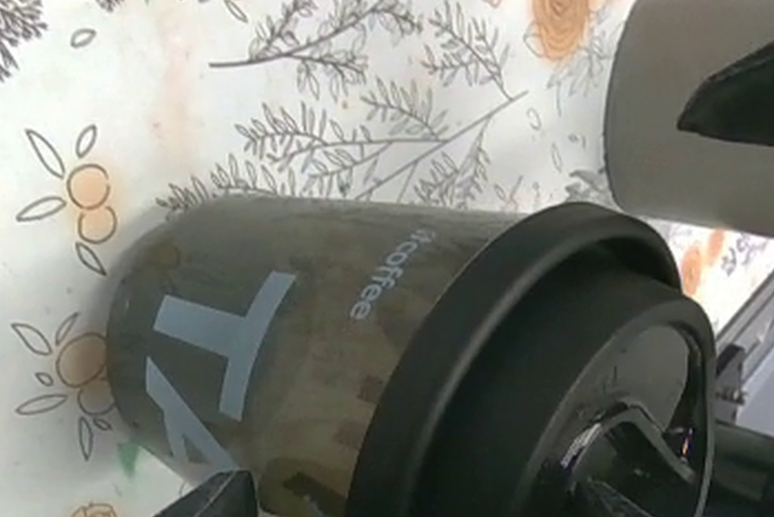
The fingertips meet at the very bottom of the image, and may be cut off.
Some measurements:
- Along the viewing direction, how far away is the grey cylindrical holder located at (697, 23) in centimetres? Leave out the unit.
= 33.1
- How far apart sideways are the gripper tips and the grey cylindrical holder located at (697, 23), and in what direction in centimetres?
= right by 10.7
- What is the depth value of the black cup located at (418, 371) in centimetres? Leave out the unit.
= 13.0
